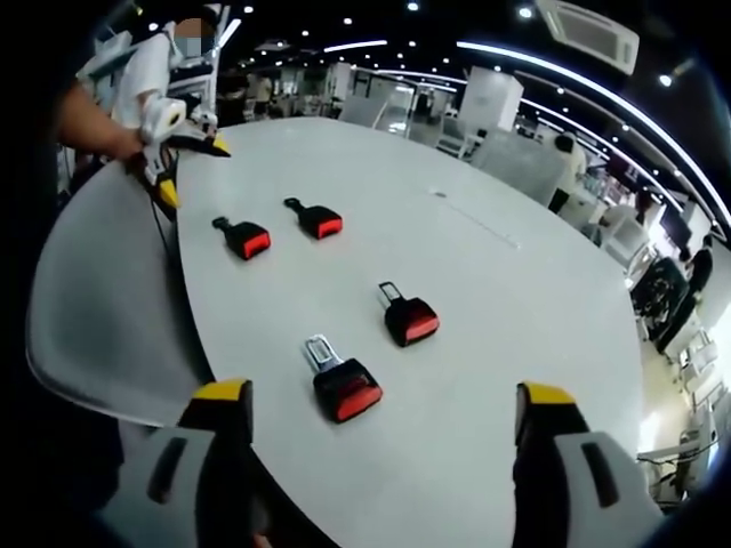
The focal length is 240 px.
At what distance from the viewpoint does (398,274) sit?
0.340 metres

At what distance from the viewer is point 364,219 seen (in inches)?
17.28

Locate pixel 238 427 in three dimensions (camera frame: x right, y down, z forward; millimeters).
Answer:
(-51, 56, 67)

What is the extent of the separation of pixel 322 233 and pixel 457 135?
3622 mm

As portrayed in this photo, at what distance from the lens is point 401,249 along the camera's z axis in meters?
0.387

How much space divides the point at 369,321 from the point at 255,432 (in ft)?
0.565

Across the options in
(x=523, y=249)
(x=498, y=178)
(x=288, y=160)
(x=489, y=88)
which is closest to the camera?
(x=523, y=249)

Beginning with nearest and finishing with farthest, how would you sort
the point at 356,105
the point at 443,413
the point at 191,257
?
1. the point at 443,413
2. the point at 191,257
3. the point at 356,105

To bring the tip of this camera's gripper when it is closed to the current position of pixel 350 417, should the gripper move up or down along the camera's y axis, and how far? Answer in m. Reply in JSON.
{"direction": "down", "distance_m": 0.059}

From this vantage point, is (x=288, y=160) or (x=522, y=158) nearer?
(x=288, y=160)

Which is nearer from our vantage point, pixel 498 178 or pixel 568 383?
pixel 568 383

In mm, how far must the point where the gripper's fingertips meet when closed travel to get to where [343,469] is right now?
104

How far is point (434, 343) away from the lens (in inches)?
10.40

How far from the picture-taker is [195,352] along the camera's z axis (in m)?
0.204

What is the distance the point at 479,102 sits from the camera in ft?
12.366

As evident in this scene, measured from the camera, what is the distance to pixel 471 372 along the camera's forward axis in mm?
241

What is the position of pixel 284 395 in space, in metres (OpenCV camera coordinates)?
(-0.082, 0.108, 0.192)

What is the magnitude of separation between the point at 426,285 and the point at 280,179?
44.9 cm

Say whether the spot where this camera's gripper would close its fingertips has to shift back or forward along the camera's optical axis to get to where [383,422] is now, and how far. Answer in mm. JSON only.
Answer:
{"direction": "forward", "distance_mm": 65}

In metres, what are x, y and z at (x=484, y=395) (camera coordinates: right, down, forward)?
(0.121, 0.128, 0.220)

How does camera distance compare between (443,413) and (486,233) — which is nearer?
(443,413)

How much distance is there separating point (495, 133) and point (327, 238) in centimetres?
116.4

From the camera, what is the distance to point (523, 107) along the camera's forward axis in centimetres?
400.6

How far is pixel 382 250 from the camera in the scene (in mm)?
377

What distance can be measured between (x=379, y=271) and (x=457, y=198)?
42.5cm

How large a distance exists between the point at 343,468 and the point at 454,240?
0.413 metres

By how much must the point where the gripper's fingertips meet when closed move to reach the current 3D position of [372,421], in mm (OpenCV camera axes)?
(-5, 67, 64)
